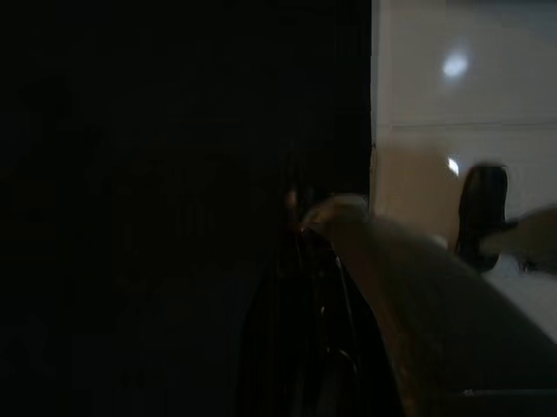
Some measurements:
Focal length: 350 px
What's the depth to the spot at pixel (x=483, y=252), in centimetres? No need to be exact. Approx. 56 centimetres.
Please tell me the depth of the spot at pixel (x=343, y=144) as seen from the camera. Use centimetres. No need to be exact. Approx. 59 centimetres.
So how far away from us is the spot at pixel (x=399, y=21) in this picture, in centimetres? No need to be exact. Approx. 57 centimetres.
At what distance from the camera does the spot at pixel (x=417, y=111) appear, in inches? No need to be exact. Approx. 24 inches.
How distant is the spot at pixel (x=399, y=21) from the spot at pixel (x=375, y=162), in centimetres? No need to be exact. Approx. 24 centimetres.
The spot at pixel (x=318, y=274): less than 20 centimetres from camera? Yes.
